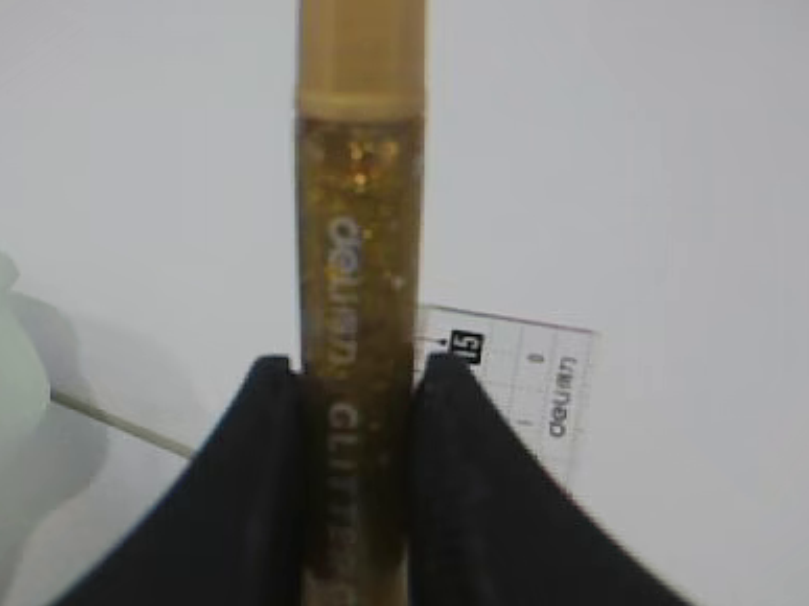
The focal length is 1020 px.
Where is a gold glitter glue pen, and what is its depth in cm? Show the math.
Pixel: (362, 126)
Edges: (297, 244), (419, 246)
Apparent span = √((419 − 297)² + (246 − 244)²) = 122 px
Actual span ≈ 1.3 cm
Depth = focal length × actual span ÷ apparent span = 1020 × 1.3 ÷ 122 = 10.9 cm
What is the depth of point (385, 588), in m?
0.116
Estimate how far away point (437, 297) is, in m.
0.406
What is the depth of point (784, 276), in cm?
41.9
